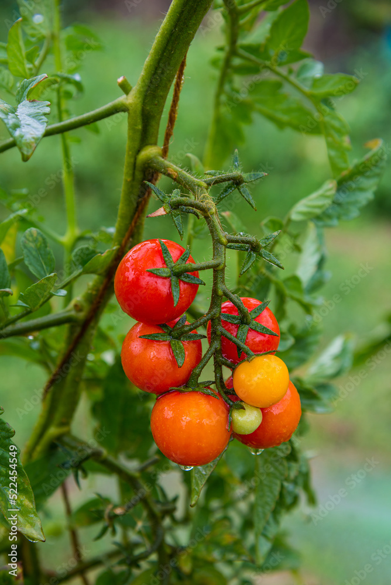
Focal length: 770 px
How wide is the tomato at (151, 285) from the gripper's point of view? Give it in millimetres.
36

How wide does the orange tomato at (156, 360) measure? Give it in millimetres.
32

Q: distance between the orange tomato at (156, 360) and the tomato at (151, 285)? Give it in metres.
0.03

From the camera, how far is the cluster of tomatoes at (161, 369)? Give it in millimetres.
327

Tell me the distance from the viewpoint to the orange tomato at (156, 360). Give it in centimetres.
33

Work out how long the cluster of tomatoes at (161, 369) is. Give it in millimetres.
98

